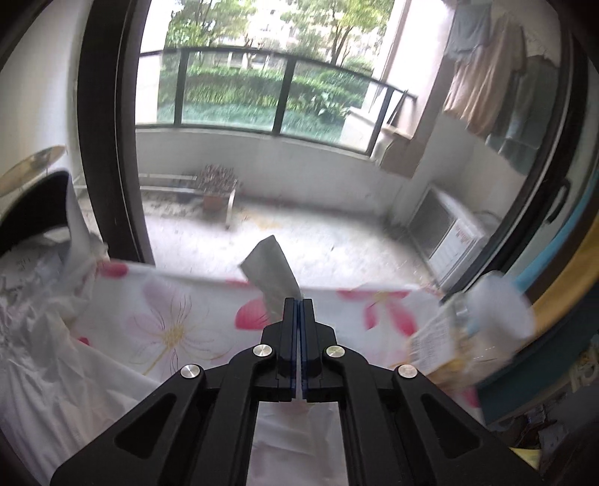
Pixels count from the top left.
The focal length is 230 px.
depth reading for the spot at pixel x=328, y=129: 1.55 metres
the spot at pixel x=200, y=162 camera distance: 1.48 metres
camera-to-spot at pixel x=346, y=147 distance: 1.64 metres
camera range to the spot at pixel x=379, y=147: 1.56 metres
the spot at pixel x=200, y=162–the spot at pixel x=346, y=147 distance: 1.11 metres
